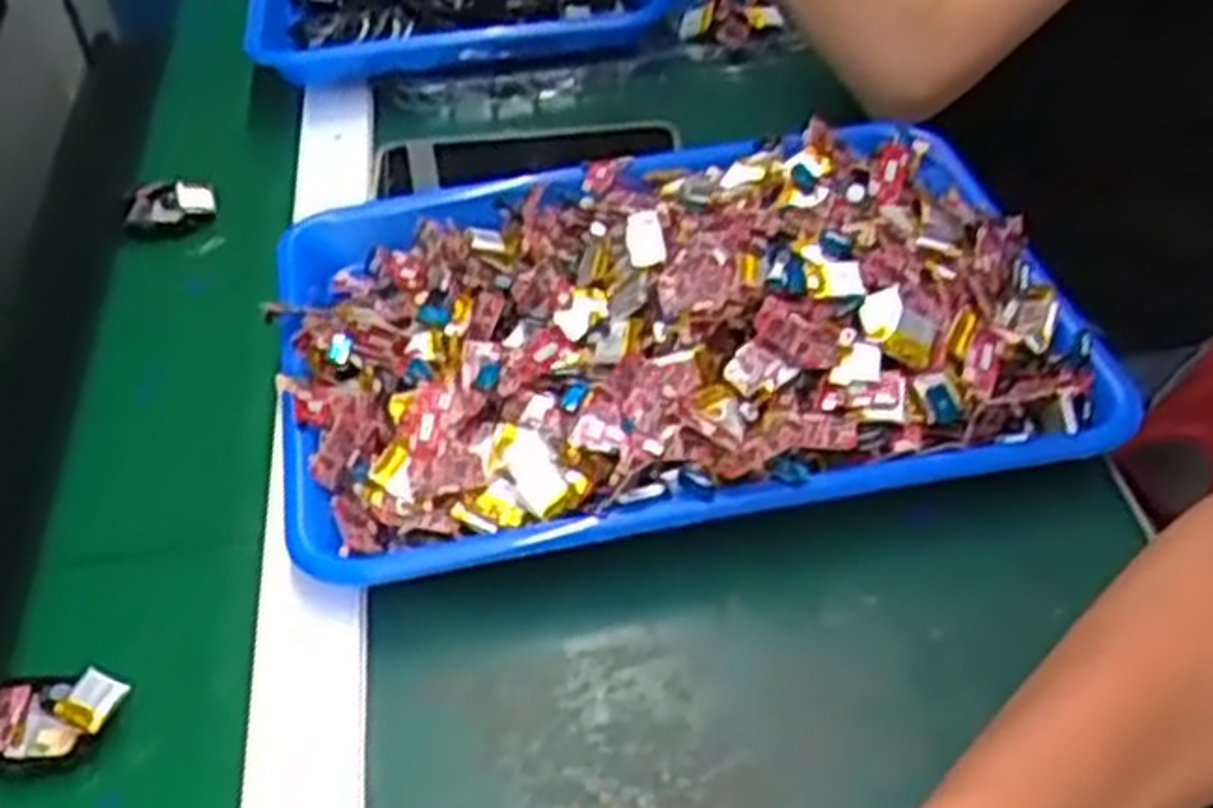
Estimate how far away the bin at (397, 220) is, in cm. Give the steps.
Edges: (282, 509), (1117, 359)
Physical span ≈ 36.1 cm
Apparent span = √((1117 - 282)² + (509 - 359)²) = 848 px
Focal length ≈ 1310 px
Depth = focal length × physical span / apparent span = 1310 × 36.1 / 848 = 55.8 cm
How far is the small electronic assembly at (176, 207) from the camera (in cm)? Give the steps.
Edges: (124, 207), (217, 206)
Physical span ≈ 5.1 cm
Apparent span = √((217 - 124)² + (207 - 206)²) = 93 px
Depth = focal length × physical span / apparent span = 1310 × 5.1 / 93 = 71.8 cm
